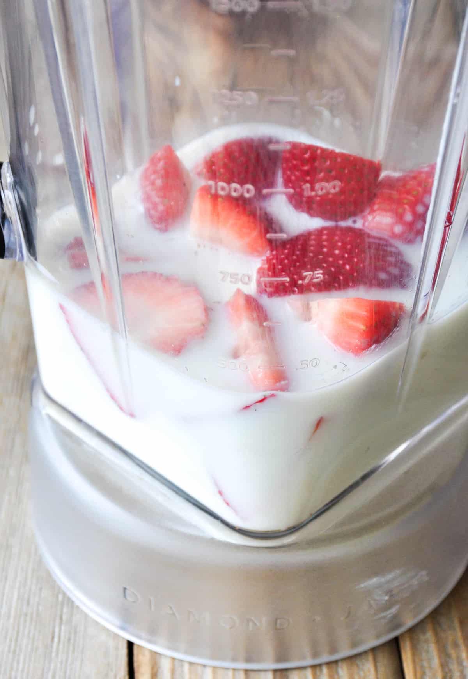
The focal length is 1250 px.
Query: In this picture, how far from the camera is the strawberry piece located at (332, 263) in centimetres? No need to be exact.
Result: 35
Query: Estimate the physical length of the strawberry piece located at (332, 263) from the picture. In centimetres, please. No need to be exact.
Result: 4
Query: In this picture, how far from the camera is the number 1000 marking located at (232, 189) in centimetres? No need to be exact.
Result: 34
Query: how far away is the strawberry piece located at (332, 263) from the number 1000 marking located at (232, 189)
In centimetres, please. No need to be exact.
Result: 4
